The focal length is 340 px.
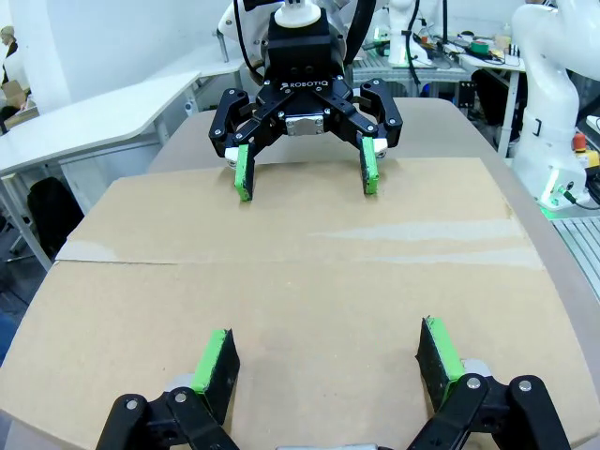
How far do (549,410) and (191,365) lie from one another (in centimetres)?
14.0

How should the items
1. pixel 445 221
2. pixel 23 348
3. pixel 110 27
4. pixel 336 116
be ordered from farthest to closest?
pixel 110 27
pixel 336 116
pixel 445 221
pixel 23 348

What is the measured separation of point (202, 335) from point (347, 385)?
7.2 centimetres

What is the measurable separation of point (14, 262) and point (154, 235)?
2.313 metres

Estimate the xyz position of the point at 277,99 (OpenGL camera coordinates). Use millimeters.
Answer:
(-18, 103, -256)

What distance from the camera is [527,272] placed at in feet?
0.524

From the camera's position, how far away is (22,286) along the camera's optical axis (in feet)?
4.954

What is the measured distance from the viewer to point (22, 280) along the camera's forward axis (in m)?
1.545

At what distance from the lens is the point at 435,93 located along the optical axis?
1.555m

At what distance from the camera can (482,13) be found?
2.319m

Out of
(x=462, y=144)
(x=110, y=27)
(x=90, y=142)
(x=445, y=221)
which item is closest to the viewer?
(x=445, y=221)

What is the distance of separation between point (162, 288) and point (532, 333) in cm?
19.5

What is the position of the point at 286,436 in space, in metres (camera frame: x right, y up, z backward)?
(-0.005, -0.078, -0.113)

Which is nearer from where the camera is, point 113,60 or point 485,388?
point 485,388

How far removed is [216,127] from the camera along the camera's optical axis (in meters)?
0.256

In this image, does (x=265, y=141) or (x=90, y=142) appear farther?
(x=90, y=142)

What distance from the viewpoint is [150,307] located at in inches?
6.60

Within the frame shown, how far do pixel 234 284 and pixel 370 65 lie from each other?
1.591 m

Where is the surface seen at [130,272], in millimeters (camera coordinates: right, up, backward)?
(-103, -26, -189)

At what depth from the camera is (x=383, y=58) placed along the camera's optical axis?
5.163 ft

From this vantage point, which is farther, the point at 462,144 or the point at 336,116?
the point at 462,144

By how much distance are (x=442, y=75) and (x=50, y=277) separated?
62.17 inches

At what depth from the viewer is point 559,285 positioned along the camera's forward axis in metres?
0.276
